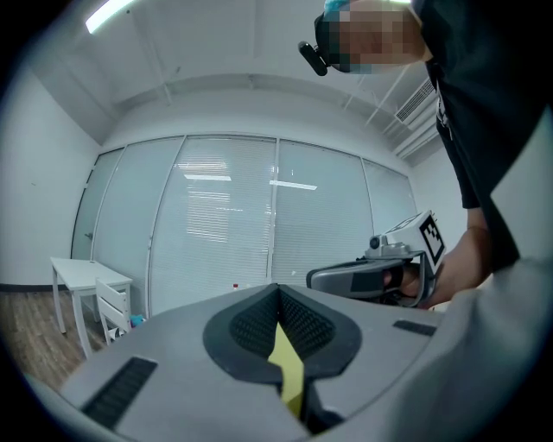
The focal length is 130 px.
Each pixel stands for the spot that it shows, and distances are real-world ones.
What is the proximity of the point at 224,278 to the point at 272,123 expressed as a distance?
177.7cm

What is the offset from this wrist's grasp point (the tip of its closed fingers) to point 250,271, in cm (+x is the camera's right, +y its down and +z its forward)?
(-22.8, 37.2, 91.1)

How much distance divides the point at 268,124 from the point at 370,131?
1767mm

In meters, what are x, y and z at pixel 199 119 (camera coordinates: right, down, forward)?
(-1.017, -1.321, 1.305)

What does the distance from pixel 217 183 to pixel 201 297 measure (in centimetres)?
103.5

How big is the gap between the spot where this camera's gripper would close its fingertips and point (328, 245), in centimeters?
115.5

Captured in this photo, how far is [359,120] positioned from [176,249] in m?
3.168

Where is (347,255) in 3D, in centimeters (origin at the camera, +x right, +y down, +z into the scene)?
(68.4, 33.9, 114.6)

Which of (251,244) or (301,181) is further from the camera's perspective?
(301,181)

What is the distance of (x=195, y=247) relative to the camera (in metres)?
1.002

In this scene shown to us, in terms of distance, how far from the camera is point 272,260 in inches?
41.77

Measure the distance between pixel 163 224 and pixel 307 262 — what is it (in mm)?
1363

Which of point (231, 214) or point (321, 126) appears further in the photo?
point (321, 126)

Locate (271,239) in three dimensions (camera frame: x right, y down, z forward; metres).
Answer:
(-0.044, 0.167, 1.102)

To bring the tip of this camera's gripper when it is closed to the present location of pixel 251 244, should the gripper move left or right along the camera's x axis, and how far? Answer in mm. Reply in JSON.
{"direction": "left", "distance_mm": 218}

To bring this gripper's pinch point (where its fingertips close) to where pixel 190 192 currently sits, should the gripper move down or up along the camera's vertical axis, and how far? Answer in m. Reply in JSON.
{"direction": "up", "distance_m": 0.313}

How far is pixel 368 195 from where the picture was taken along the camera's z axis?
4.408 feet

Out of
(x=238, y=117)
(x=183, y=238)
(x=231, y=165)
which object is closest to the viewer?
(x=183, y=238)

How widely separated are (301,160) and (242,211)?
84.4cm

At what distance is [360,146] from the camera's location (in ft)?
5.047

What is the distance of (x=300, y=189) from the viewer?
1247 mm

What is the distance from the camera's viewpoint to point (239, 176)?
3.951ft

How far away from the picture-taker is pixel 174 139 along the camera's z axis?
3.965ft

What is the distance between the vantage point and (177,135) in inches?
47.41

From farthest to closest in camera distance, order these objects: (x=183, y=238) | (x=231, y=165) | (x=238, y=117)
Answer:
(x=238, y=117)
(x=231, y=165)
(x=183, y=238)

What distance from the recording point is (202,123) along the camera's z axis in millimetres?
1293

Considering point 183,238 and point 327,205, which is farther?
point 327,205
